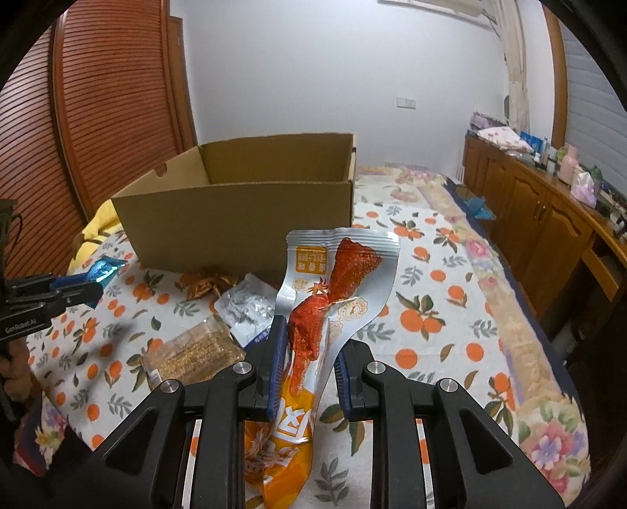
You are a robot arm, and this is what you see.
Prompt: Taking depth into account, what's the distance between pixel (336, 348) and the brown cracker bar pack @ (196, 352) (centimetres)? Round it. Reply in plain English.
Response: The segment joining pixel (336, 348) and the brown cracker bar pack @ (196, 352) has a length of 14 centimeters.

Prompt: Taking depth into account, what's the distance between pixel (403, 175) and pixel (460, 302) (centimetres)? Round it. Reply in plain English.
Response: The segment joining pixel (403, 175) and pixel (460, 302) has a length of 122 centimeters.

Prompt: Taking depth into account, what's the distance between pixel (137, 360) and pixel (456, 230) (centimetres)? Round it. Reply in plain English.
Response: The segment joining pixel (137, 360) and pixel (456, 230) has a length of 102 centimeters.

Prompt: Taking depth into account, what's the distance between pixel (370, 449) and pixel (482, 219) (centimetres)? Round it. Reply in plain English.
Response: The segment joining pixel (370, 449) and pixel (482, 219) has a length of 172 centimeters.

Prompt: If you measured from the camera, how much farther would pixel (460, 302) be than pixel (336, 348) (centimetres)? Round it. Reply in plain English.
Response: The depth gap between pixel (336, 348) and the farther pixel (460, 302) is 13 centimeters.

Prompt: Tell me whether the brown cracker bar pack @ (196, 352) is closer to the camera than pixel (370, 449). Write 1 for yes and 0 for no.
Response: 0

